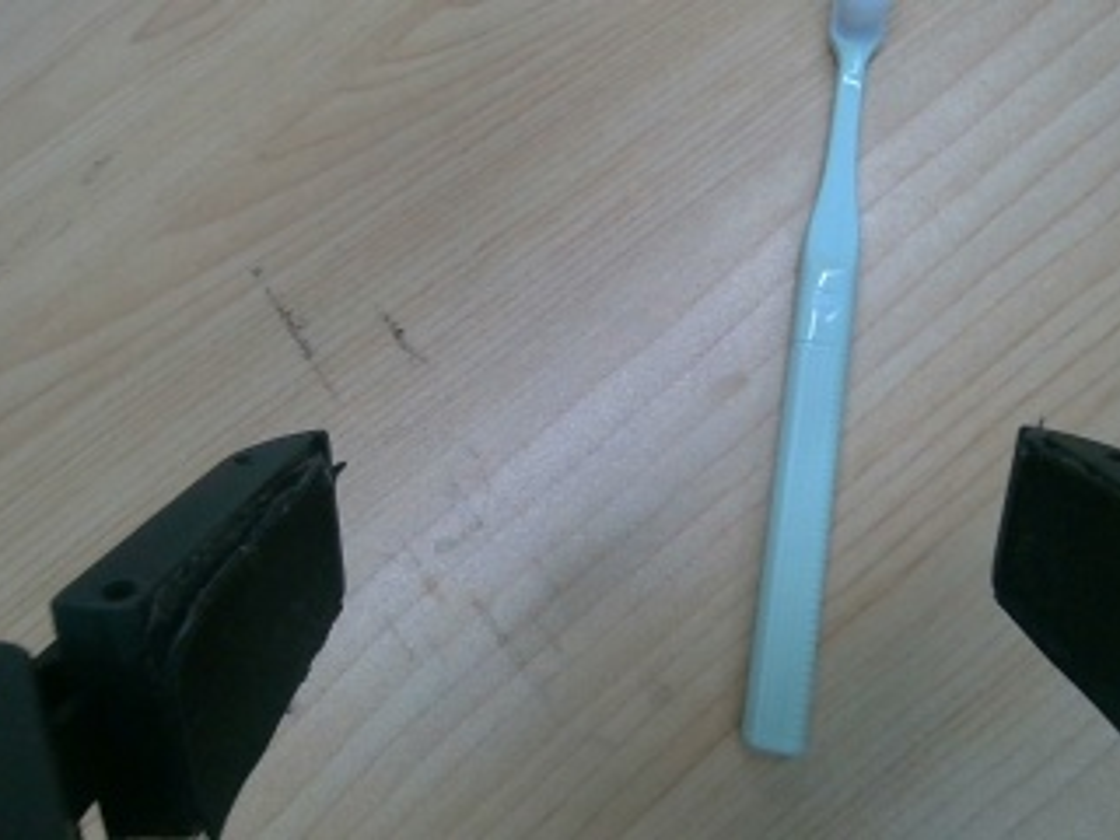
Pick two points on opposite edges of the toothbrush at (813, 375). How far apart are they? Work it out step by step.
Physical span ≈ 1.2 cm
Edges: (784, 372), (844, 379)
Apparent span = √((844 − 784)² + (379 − 372)²) = 60 px
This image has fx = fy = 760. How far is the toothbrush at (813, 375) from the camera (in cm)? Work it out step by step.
Distance from the camera = focal length × physical span / apparent span = 760 × 1.2 / 60 = 15.2 cm
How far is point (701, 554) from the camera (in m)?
0.163
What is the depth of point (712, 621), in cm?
16.0
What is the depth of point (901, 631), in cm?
15.4
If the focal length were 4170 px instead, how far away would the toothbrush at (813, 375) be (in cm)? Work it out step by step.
Distance from the camera = focal length × physical span / apparent span = 4170 × 1.2 / 60 = 83.4 cm
